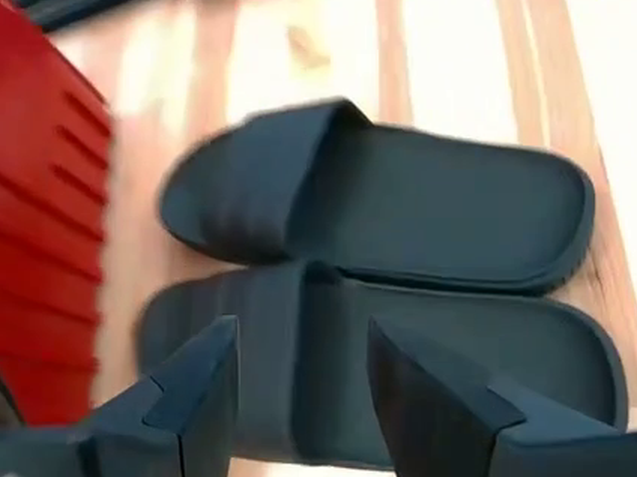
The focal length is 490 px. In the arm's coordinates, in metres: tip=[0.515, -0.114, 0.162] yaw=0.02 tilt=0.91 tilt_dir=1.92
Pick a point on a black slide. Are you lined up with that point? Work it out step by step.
Black slide: at (419, 209)
Going straight down, the gripper lands at: (408, 429)
Offset right in the picture ~ 0.025 m
Offset up in the picture ~ 0.100 m
Picture right, in the arm's axes = (cos(yaw), sin(yaw)) = (cos(0.02), sin(0.02)) = (1.000, 0.020)
Picture up, in the arm's axes = (-sin(yaw), cos(yaw)) = (-0.020, 1.000)
Move = offset right * picture right + offset up * picture up = 0.025 * (1.000, 0.020) + 0.100 * (-0.020, 1.000) = (0.023, 0.101) m
Goal = tip + move = (0.515, -0.114) + (0.023, 0.101) = (0.538, -0.013) m
Length of the move = sqrt(0.023**2 + 0.101**2) = 0.104 m
Lined up (within 0.02 m)? 0.104 >= 0.02, so no
